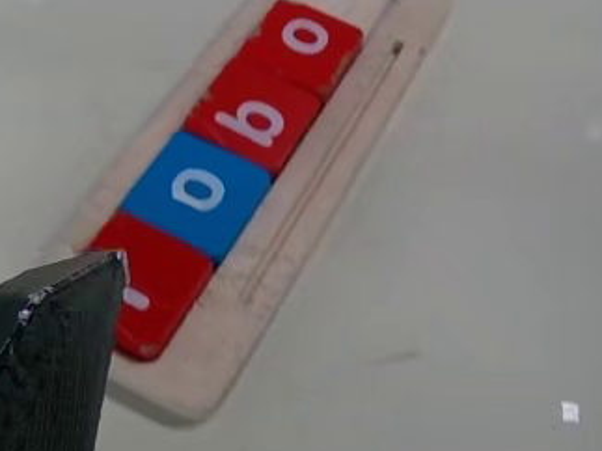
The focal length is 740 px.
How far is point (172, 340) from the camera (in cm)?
18.0
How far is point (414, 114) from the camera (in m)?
0.227
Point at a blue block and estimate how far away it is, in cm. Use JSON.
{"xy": [196, 192], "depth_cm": 19.8}
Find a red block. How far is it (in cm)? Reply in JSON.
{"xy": [256, 114], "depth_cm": 21.4}
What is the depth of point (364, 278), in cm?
19.7
